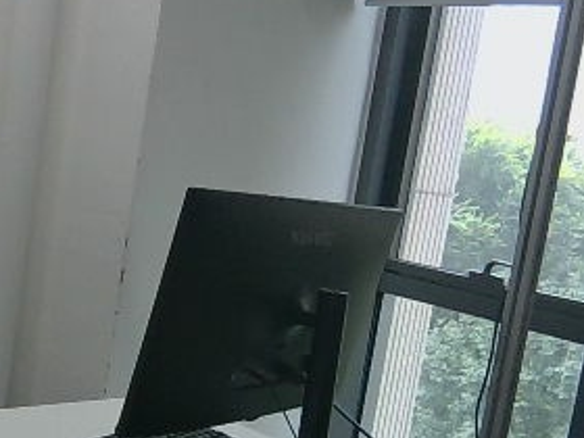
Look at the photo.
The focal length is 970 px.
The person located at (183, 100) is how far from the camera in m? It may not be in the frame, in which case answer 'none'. none
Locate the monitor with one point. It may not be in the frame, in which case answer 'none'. (249, 313)
